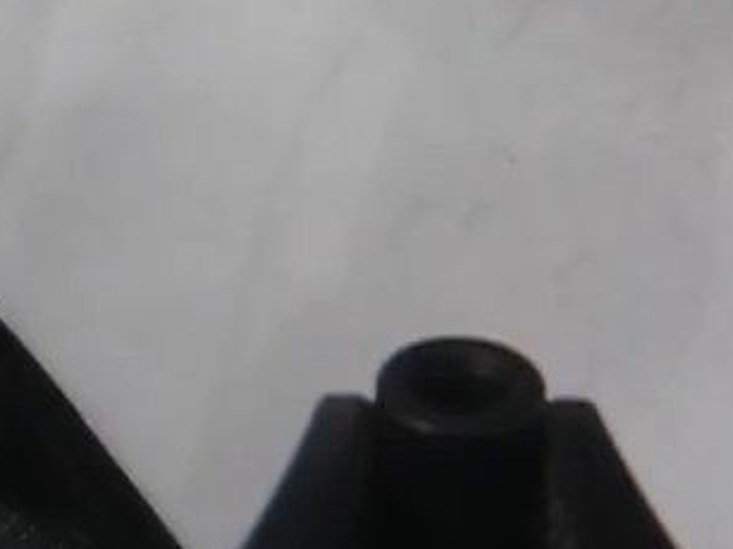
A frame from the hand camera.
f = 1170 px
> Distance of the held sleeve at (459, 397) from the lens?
112 mm
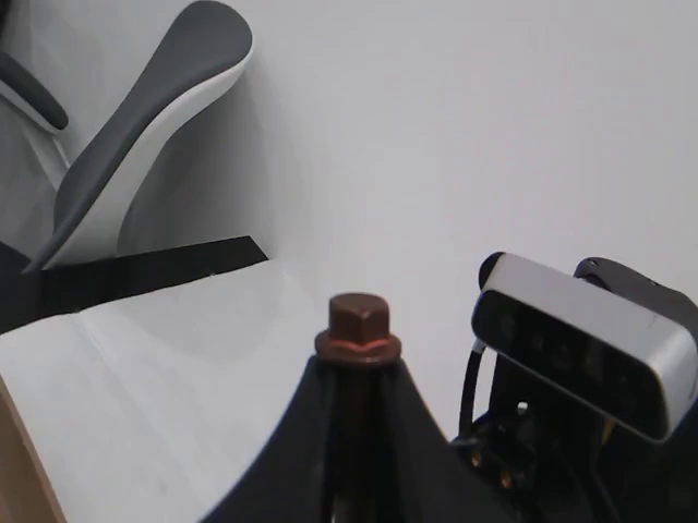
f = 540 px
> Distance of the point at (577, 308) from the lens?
162 mm
